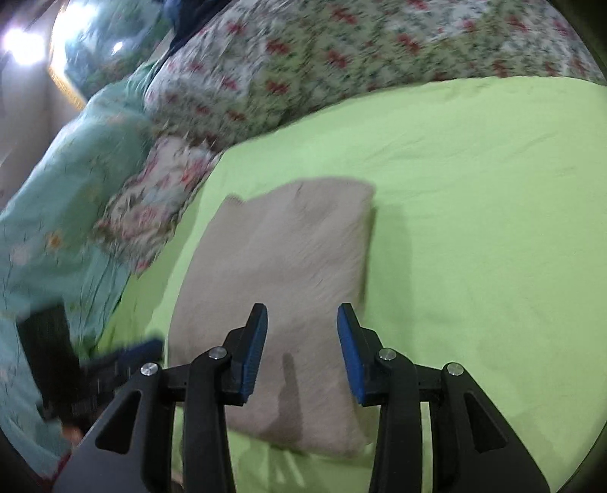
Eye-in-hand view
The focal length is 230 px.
Q1. What depth does the camera see the flowery quilt @ [304, 61] at in inches? No need to be exact.
A1. 14

Q2. I need to know which is nearer the camera, the point at [189, 142] or the point at [294, 317].
A2. point at [294, 317]

Q3. What's the camera depth reading for the point at [250, 354] in inches? No need to be exact.
A3. 3

Q4. farther from camera: the point at [378, 389] than the point at [250, 339]?
A4. No.

Q5. Check whether the distance from the camera to the point at [247, 353] is below 6 in.
A5. Yes.

Q6. How much distance separates the camera from the point at [389, 154] in inches? No need to be exact.
A6. 11

